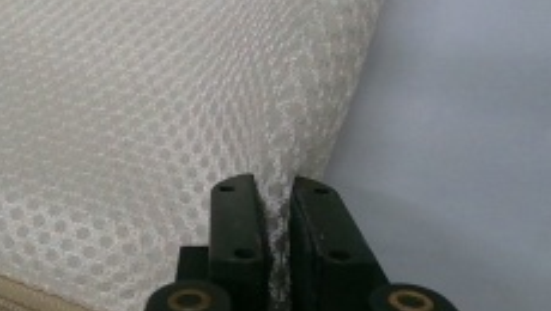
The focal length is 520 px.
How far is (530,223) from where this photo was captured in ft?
0.423

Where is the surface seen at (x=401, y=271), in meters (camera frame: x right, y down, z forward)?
(0.031, 0.029, 0.130)

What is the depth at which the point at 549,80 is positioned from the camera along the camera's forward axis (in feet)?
0.461

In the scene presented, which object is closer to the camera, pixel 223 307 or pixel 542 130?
pixel 223 307

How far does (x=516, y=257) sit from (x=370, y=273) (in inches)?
2.68

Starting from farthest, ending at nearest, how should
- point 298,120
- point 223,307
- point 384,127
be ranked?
point 384,127, point 298,120, point 223,307

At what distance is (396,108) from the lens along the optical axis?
144 mm

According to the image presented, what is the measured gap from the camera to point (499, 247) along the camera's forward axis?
0.420 feet

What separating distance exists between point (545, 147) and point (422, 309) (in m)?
0.085

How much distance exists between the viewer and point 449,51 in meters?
0.147

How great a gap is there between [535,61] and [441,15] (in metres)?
0.027

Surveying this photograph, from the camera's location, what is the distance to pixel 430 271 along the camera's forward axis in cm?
12.9

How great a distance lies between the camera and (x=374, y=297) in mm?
70

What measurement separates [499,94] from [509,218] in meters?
0.033

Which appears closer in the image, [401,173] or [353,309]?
[353,309]

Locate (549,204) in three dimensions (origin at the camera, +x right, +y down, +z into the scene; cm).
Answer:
(6.5, 1.2, 13.0)

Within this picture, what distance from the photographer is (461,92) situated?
143 millimetres
